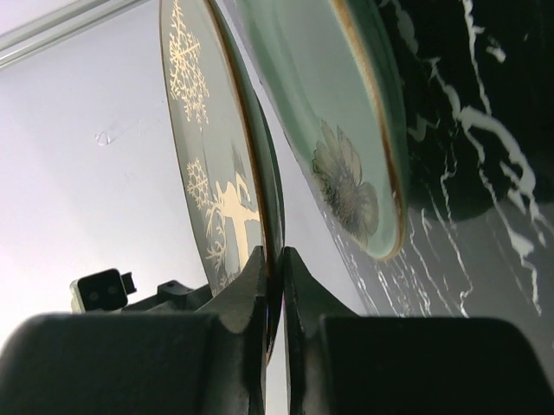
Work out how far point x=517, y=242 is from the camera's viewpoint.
9.6 cm.
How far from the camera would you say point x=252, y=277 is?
10.5 cm.
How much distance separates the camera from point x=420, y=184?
14.0 cm.
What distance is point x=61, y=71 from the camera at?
57.0 cm.
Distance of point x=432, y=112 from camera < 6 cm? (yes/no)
No.
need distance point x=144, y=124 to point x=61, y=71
16.2 cm.
